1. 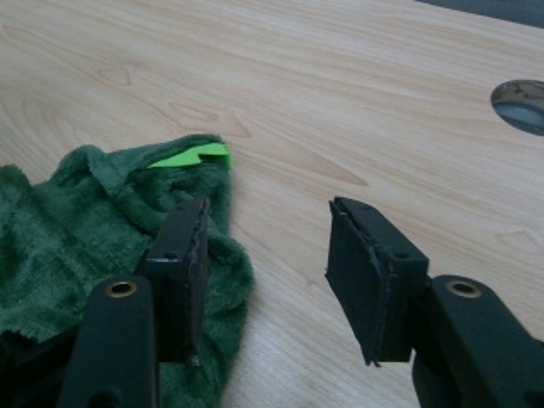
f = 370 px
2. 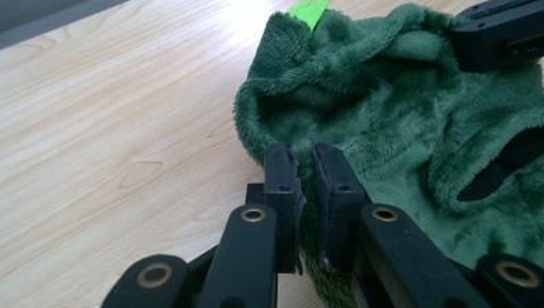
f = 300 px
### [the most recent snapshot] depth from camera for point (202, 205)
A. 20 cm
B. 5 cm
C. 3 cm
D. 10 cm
A.

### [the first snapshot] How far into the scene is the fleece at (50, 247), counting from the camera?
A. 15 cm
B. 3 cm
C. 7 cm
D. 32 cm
A.

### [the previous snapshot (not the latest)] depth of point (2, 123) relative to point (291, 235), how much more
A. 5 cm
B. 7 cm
A.

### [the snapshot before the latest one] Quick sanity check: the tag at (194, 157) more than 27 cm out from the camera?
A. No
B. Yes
A.

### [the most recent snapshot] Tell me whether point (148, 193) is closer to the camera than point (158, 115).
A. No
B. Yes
B.

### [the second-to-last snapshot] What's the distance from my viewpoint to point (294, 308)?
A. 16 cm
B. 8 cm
A.

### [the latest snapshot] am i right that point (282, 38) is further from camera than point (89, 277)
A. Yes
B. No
B.

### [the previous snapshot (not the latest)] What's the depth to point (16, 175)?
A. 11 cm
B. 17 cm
B.

